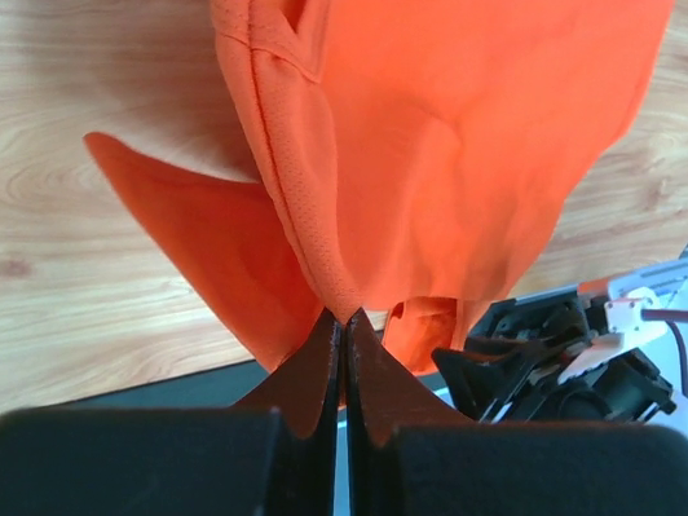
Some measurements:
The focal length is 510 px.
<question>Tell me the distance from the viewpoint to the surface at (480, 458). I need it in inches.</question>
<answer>Somewhere near 1.2 in.</answer>
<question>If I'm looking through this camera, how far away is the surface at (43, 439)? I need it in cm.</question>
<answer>Roughly 3.2 cm.</answer>
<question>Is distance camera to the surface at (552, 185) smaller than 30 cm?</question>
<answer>No.</answer>
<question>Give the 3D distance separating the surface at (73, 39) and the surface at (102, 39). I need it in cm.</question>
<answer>Close to 1.2 cm.</answer>
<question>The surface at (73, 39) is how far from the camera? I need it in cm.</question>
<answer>Depth: 21.6 cm.</answer>
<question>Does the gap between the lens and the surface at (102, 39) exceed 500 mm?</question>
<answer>No.</answer>
